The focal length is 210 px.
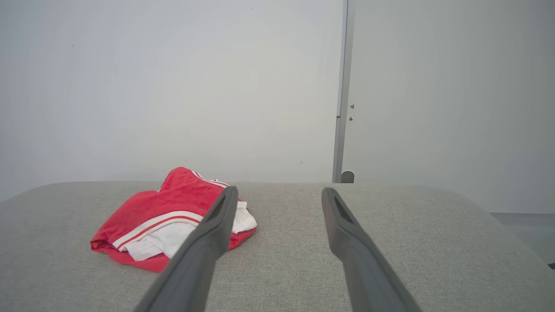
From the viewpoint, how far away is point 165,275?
6.4cm

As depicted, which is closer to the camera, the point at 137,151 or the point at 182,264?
the point at 182,264

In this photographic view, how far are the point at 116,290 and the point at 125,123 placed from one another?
0.627m

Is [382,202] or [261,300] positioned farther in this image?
[382,202]

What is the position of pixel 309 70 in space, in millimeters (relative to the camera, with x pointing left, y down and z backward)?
(-94, -242, -610)

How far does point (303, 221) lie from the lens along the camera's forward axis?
1.152ft

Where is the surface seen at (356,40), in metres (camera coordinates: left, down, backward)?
(-0.230, -0.335, -0.619)

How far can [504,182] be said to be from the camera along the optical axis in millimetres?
721

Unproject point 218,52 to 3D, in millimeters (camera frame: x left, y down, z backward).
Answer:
(165, -297, -616)

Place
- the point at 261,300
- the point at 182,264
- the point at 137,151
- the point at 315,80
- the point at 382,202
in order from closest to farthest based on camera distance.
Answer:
the point at 182,264, the point at 261,300, the point at 382,202, the point at 315,80, the point at 137,151

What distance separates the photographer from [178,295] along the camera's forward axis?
0.207ft

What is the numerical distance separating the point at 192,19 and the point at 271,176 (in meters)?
0.521

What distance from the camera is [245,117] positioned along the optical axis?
673 mm

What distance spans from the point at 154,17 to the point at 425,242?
0.816m

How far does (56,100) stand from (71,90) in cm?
7.8

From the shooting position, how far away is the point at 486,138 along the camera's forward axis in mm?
677

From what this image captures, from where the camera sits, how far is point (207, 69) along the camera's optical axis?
2.080 ft

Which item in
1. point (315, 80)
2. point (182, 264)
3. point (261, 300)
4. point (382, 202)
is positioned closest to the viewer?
point (182, 264)

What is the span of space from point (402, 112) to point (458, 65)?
19.6 cm

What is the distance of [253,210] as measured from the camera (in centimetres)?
38.1

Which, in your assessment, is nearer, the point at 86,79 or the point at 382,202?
the point at 382,202

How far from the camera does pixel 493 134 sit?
0.670m

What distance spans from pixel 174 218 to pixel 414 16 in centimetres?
76.1
